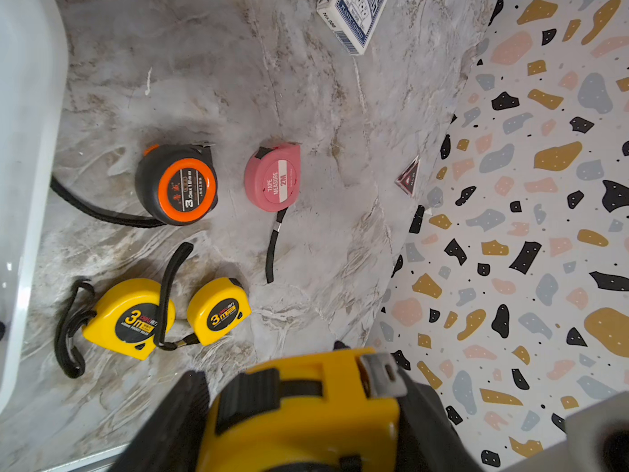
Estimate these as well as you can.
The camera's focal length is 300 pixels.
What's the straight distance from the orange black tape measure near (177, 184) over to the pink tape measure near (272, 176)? Going straight from the orange black tape measure near (177, 184) to the pink tape measure near (272, 176) covers 9.6 cm.
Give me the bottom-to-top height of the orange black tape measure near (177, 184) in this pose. The orange black tape measure near (177, 184) rises 3.8 cm from the work surface.
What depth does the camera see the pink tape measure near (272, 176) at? The photo places the pink tape measure near (272, 176) at a depth of 28.5 cm.
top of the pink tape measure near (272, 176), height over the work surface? Measured up from the work surface, the highest point of the pink tape measure near (272, 176) is at 2.1 cm.
